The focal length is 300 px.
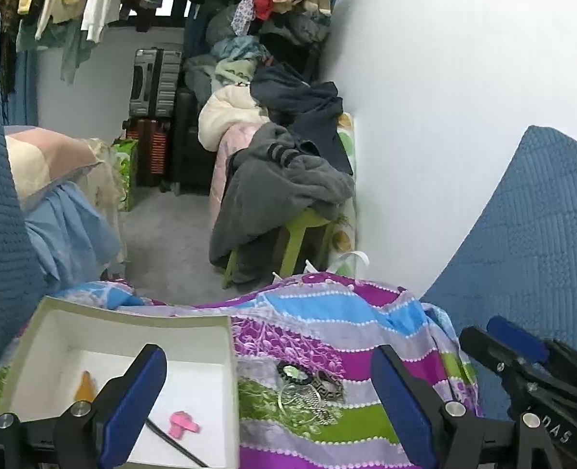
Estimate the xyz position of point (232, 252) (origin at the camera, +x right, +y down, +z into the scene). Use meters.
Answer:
(-0.200, 0.063, 1.054)

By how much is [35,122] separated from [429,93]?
2610mm

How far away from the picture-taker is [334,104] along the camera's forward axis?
112.7 centimetres

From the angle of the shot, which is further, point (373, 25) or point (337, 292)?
point (373, 25)

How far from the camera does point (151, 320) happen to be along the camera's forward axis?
304 mm

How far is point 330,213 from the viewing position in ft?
2.86

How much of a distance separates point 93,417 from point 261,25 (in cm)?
158.0

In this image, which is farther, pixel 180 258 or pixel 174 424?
pixel 180 258

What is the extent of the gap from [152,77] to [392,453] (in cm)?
176.1

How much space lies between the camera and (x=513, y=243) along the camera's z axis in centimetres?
41.9

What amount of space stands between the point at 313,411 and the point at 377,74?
1.09 m

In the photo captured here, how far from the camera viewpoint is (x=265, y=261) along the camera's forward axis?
1.15m

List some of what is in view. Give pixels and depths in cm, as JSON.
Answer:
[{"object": "white open box", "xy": [137, 321], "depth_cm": 30.2}, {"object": "striped cloth", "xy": [322, 454], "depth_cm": 30.3}, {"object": "black stick pin", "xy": [177, 447], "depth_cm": 26.4}, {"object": "pink clip", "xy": [183, 423], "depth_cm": 28.7}]

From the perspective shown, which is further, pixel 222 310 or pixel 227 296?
pixel 227 296

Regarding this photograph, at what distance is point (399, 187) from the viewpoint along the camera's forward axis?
2.767 ft

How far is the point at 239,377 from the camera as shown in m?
0.36

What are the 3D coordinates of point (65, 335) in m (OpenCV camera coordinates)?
(-0.309, 0.134, 0.310)

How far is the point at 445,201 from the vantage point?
0.64m
